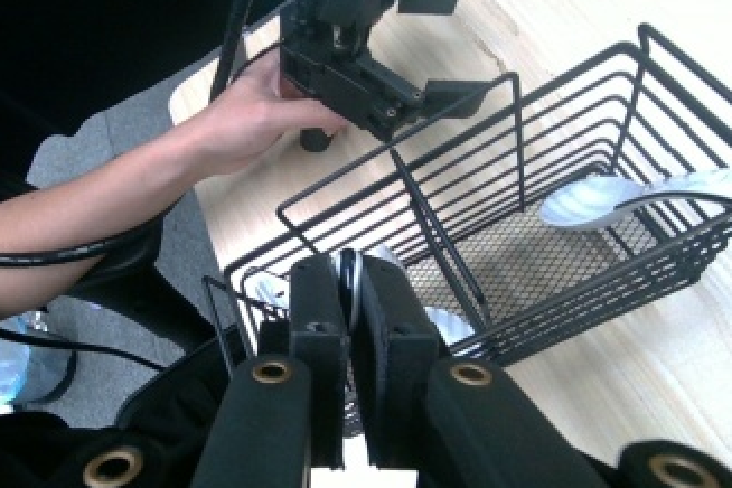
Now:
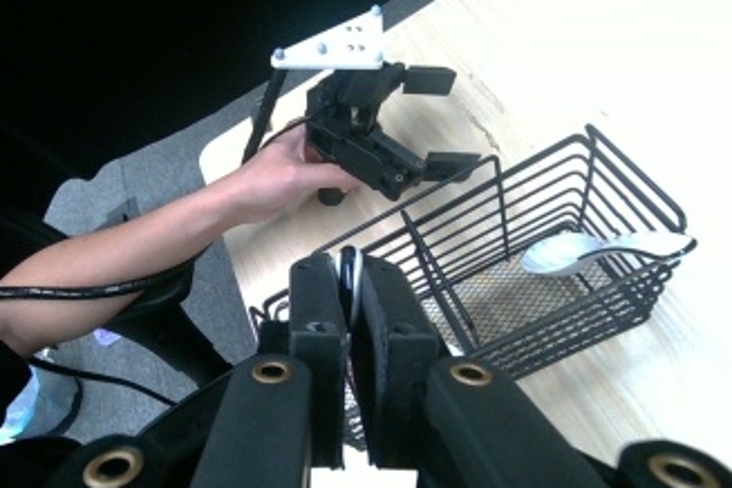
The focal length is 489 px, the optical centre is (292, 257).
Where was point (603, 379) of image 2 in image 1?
[634, 351]
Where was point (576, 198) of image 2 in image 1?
[612, 131]
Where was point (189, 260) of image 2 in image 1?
[153, 219]
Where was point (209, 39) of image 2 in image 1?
out of view
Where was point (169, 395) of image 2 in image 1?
[158, 360]
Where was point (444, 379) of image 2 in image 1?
on the gripper
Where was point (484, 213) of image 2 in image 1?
[493, 155]
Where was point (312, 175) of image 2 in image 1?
[287, 114]
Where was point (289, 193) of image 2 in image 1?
[262, 136]
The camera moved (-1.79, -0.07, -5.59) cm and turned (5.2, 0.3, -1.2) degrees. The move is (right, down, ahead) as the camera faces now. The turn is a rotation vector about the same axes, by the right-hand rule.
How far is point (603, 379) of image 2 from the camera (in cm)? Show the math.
Match in image 1: (634, 351)
Lens distortion: small
Corrected for the turn = (634, 351) rotated by (-5.2, -0.3, 1.2) degrees = (635, 405)
Disparity in x = 635 - 603 = 32 px
Pixels from centre = 635 - 292 = 343 px
Depth = (focal length · move right - pixels from centre · move ahead) / disparity = (489 · (-1.79) - 343 · (-5.59)) / 32 = (-875.31 - (-1917.37)) / 32 = 1042.06 / 32 = 32.6 cm
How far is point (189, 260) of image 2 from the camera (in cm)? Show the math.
Match in image 1: (153, 219)
Lens distortion: small
Corrected for the turn = (153, 219) rotated by (-5.2, -0.3, 1.2) degrees = (151, 261)
Disparity in x = 151 - 189 = -38 px
Pixels from centre = 151 - 292 = -141 px
Depth = (focal length · move right - pixels from centre · move ahead) / disparity = (489 · (-1.79) - (-141) · (-5.59)) / (-38) = (-875.31 - 788.19) / (-38) = -1663.5 / (-38) = 43.8 cm
